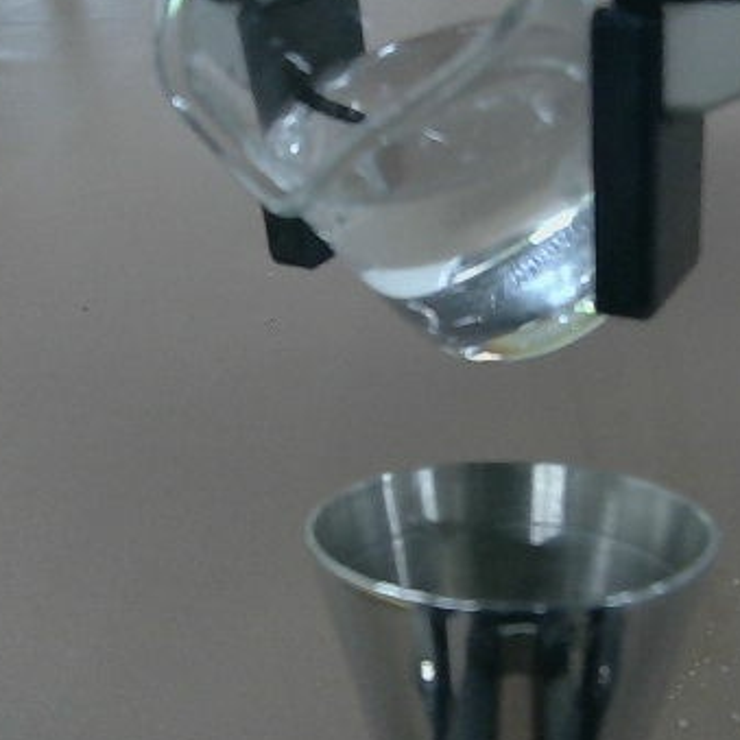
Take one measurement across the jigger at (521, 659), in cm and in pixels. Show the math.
Actual size ≈ 4.0 cm
Opposite edges: (345, 659), (675, 659)
Size in the image = 675 − 345 = 330 px
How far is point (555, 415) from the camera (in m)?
0.403
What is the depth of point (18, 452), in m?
0.406
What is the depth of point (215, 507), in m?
0.372
